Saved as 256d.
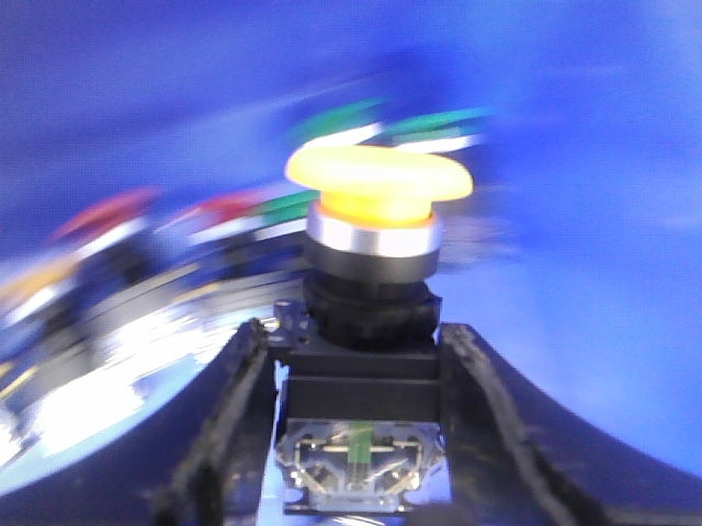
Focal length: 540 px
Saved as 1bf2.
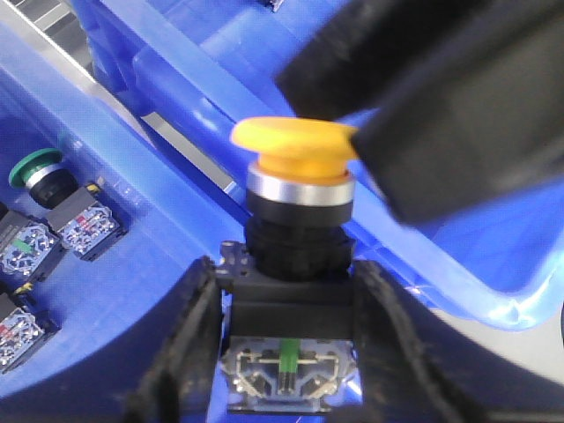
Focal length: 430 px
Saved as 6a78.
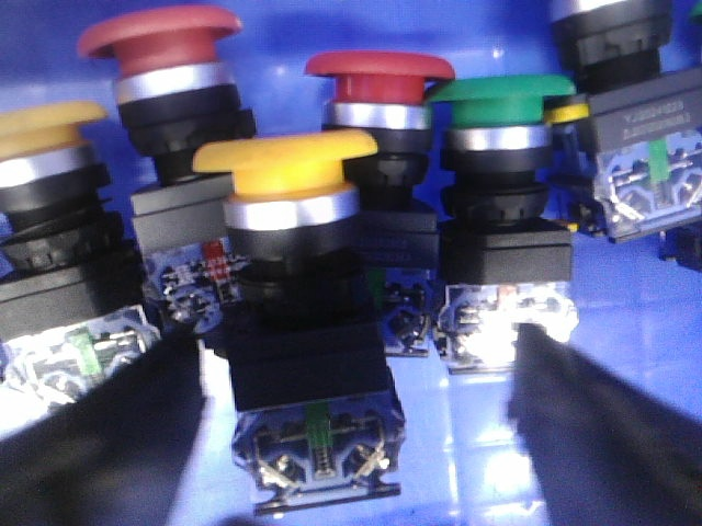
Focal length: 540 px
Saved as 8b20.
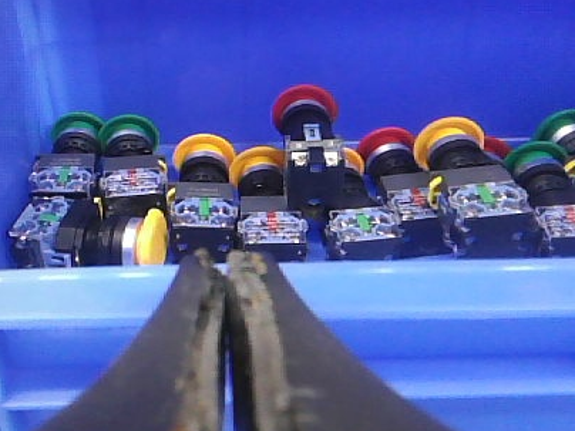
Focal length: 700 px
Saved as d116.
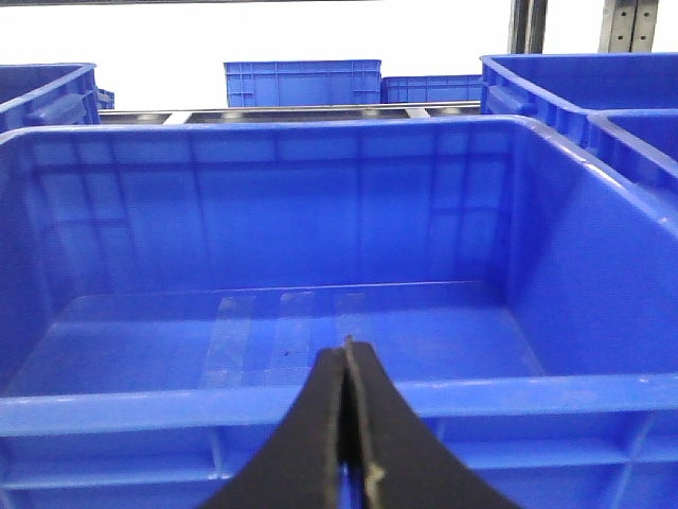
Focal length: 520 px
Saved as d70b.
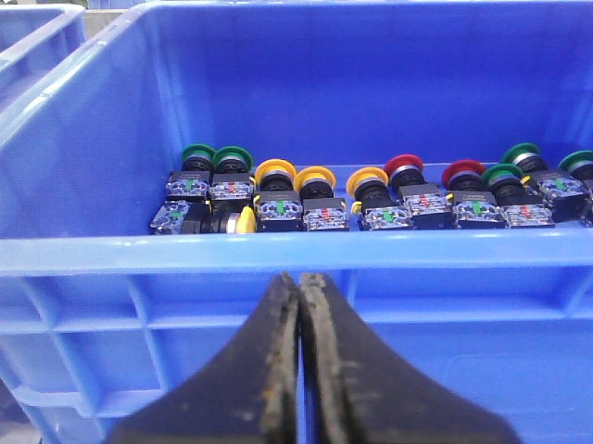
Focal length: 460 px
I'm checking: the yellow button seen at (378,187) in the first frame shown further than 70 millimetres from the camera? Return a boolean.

true

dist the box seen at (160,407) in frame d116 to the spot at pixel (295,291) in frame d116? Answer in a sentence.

The estimated distance from the spot at pixel (295,291) in frame d116 to the box seen at (160,407) in frame d116 is 317 millimetres.

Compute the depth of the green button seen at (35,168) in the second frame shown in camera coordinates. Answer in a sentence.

The green button seen at (35,168) in the second frame shown lies at roughly 299 millimetres from the camera.

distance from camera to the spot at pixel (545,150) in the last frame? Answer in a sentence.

By my estimate, the spot at pixel (545,150) in the last frame is 453 millimetres from the camera.

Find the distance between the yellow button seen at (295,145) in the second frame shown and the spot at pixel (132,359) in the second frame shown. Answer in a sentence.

In the real scene, the yellow button seen at (295,145) in the second frame shown and the spot at pixel (132,359) in the second frame shown are separated by 56 millimetres, point to point.

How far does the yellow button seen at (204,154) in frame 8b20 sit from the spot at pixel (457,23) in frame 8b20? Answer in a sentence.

The spot at pixel (457,23) in frame 8b20 and the yellow button seen at (204,154) in frame 8b20 sit about 173 millimetres from each other.

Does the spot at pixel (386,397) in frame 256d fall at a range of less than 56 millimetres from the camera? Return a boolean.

false

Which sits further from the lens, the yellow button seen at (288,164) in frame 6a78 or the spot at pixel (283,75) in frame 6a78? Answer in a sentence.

Given the spot at pixel (283,75) in frame 6a78 and the yellow button seen at (288,164) in frame 6a78, the farther one from the lens is the spot at pixel (283,75) in frame 6a78.

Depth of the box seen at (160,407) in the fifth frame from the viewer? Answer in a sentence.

Relative to the camera, the box seen at (160,407) in the fifth frame sits at a depth of 158 millimetres.

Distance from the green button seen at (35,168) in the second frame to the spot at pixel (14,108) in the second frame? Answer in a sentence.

The Euclidean distance from the spot at pixel (14,108) in the second frame to the green button seen at (35,168) in the second frame measures 41 millimetres.

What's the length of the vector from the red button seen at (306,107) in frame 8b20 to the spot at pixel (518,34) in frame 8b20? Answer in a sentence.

In the real scene, the red button seen at (306,107) in frame 8b20 and the spot at pixel (518,34) in frame 8b20 are separated by 143 millimetres, point to point.

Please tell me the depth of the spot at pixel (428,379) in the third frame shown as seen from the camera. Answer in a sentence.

The distance from the camera to the spot at pixel (428,379) in the third frame shown is 183 millimetres.

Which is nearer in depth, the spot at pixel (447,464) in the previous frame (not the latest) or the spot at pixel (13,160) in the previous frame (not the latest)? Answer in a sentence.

The nearer to the camera, of the spot at pixel (447,464) in the previous frame (not the latest) and the spot at pixel (13,160) in the previous frame (not the latest), is the spot at pixel (447,464) in the previous frame (not the latest).

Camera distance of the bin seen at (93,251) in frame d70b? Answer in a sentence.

Measured from the camera, the bin seen at (93,251) in frame d70b is 128 millimetres away.

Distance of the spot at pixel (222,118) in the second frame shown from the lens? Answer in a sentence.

The spot at pixel (222,118) in the second frame shown sits 209 millimetres from the camera.

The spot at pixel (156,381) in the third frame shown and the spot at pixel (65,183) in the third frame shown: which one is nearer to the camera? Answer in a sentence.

Of the spot at pixel (156,381) in the third frame shown and the spot at pixel (65,183) in the third frame shown, nearest the camera position is the spot at pixel (156,381) in the third frame shown.

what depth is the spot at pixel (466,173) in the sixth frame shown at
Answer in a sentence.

Relative to the camera, the spot at pixel (466,173) in the sixth frame shown sits at a depth of 393 millimetres.

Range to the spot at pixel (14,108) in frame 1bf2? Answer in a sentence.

From where the picture was taken, the spot at pixel (14,108) in frame 1bf2 is about 282 millimetres away.

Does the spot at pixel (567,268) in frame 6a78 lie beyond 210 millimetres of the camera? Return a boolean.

false

